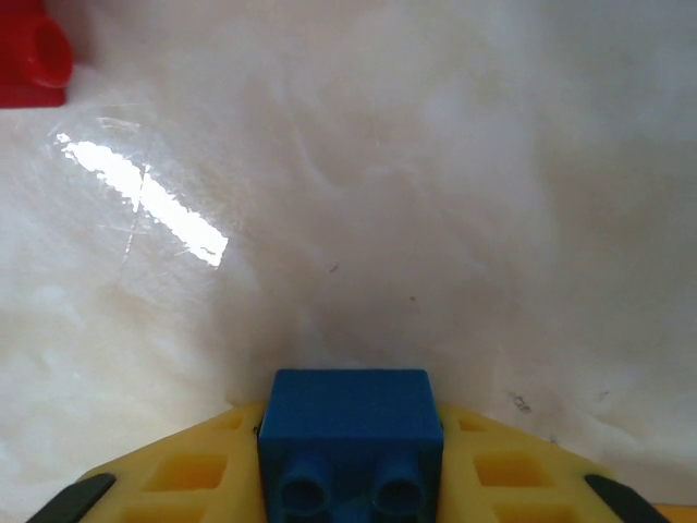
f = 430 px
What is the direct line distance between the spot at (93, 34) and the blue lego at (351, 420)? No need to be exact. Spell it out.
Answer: eight centimetres
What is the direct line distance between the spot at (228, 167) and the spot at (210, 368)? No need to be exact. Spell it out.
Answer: four centimetres
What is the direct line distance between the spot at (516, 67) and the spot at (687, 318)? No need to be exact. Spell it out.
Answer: six centimetres
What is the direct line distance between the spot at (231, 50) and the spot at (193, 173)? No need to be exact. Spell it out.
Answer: two centimetres
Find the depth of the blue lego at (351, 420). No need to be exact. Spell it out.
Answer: seven centimetres
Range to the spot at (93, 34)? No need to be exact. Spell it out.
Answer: seven centimetres
